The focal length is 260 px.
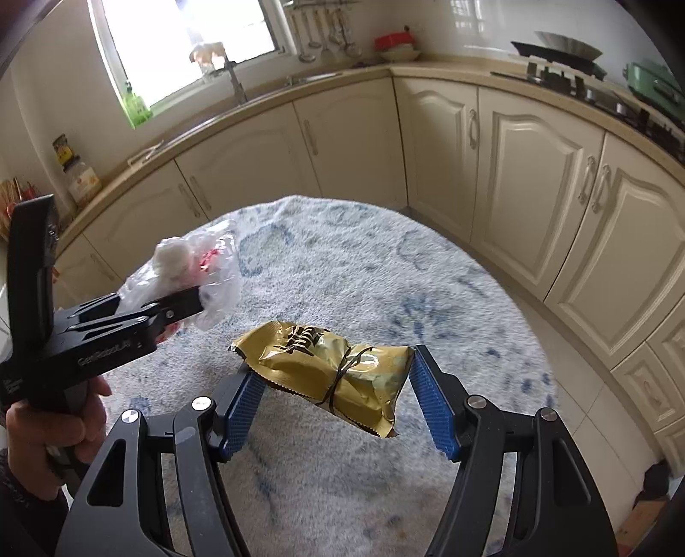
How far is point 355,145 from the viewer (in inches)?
35.44

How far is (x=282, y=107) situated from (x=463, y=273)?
0.79 meters

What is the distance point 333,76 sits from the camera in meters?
0.71

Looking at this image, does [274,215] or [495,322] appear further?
[274,215]

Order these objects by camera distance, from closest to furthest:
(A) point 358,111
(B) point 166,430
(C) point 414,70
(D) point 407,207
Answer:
(B) point 166,430 < (C) point 414,70 < (A) point 358,111 < (D) point 407,207

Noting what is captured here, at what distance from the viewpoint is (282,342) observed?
104mm

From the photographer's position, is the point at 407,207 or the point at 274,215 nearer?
the point at 274,215

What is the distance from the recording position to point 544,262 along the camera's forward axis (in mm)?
662

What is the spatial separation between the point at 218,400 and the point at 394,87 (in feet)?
3.58

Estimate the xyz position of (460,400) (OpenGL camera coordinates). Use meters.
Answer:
(0.041, -0.039, -0.073)

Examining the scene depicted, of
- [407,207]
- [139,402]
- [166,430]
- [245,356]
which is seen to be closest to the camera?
[166,430]

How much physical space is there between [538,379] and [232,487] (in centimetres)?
20.7

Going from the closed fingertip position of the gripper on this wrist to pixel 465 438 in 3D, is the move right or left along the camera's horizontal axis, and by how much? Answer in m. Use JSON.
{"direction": "right", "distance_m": 0.037}

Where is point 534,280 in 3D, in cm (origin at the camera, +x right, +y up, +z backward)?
(69.9, 0.1, -73.7)

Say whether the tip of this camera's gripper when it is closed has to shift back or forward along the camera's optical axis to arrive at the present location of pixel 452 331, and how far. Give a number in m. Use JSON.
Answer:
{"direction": "forward", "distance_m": 0.033}

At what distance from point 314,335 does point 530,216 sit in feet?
2.72

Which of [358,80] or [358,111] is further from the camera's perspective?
[358,111]

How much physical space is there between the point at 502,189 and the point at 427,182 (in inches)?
14.54

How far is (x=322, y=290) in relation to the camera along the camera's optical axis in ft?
0.70

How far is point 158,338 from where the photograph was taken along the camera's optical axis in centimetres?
14.3

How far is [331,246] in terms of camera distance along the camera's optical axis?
0.25m

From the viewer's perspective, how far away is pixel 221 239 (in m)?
0.19

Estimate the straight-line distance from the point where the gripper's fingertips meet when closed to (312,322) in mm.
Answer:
69

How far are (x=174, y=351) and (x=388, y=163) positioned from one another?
3.426ft

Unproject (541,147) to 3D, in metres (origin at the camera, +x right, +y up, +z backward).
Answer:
(0.539, 0.351, -0.467)

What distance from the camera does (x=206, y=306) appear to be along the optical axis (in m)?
0.17

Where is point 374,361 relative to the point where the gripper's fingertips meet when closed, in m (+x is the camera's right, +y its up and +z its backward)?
(0.014, 0.004, 0.027)
